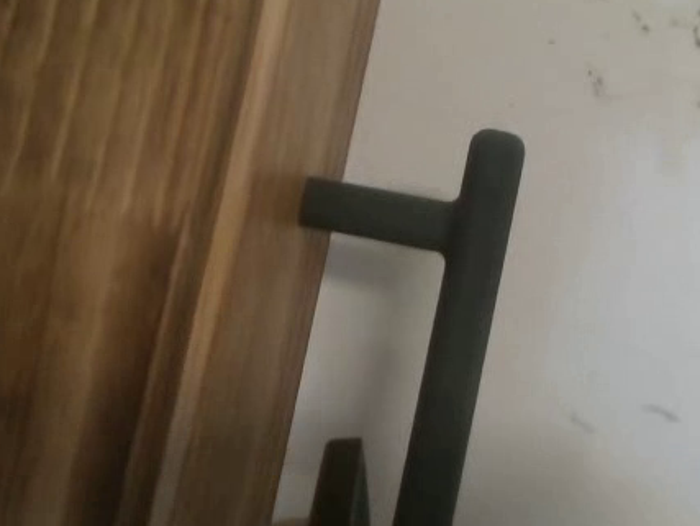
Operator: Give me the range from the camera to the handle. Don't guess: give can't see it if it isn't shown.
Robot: roughly 25.7 cm
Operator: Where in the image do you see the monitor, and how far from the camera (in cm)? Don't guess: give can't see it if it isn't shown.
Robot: can't see it
